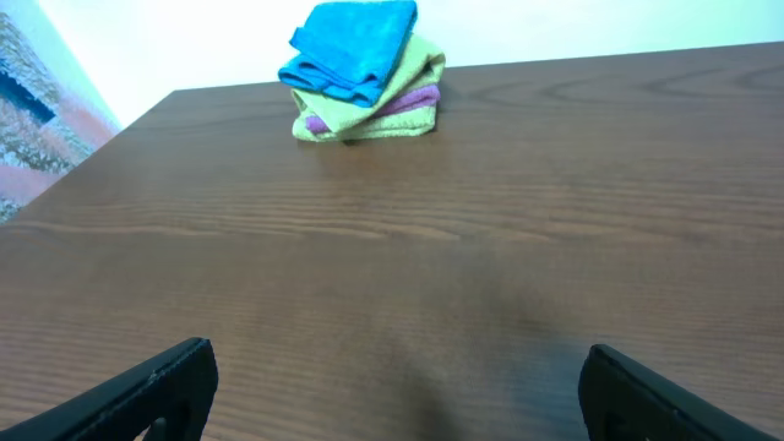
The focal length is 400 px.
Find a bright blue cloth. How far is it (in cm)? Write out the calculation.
Pixel: (349, 41)
Edge pixels: (305, 25), (397, 61)
Apparent size = √((397 − 305)² + (61 − 25)²) = 99 px
Real size ≈ 10.7 cm
Distance from the camera = focal length × real size / apparent size = 400 × 10.7 / 99 = 43.2 cm
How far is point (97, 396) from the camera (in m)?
0.06
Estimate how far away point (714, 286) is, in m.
0.26
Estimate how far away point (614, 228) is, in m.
0.30
